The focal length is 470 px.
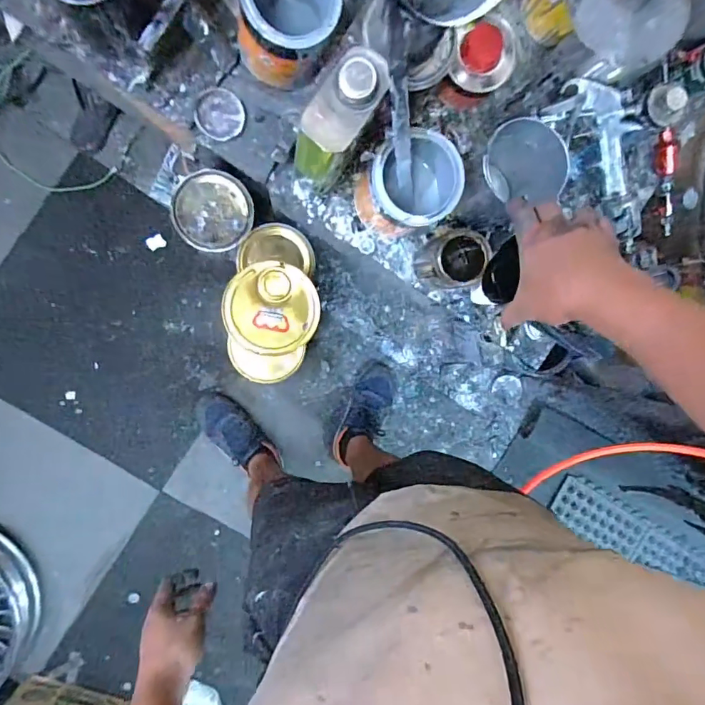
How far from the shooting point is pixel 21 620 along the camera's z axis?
1.068m

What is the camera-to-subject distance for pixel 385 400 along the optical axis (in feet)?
4.044

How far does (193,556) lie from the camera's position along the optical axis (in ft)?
3.897

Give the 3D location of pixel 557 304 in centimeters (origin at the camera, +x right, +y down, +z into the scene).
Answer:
(18.1, -4.3, 41.8)

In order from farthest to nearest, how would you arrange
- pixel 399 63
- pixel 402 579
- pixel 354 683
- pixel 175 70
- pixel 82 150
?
pixel 82 150 → pixel 175 70 → pixel 399 63 → pixel 402 579 → pixel 354 683

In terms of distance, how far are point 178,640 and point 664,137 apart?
0.894 metres

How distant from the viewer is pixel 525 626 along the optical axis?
24.0 cm

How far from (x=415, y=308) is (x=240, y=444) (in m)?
0.565

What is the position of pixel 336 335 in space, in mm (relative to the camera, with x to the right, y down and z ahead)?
(-41, -43, 1213)

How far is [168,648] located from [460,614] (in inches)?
14.84

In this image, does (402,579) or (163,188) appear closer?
(402,579)

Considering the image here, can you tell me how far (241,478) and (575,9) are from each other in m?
1.082

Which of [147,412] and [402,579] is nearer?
[402,579]

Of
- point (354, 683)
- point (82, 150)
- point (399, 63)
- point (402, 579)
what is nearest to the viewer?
point (354, 683)

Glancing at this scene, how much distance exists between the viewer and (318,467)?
3.929ft

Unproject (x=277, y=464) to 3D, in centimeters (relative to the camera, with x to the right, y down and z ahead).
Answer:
(-17.5, 26.3, 111.2)

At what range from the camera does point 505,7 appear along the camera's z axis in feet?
2.177

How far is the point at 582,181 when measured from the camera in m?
0.680

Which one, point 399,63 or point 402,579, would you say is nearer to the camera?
point 402,579

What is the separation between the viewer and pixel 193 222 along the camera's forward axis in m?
0.964

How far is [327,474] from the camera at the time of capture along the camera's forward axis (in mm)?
1196

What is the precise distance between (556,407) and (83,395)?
1.187 metres

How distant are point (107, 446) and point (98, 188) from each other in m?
0.629
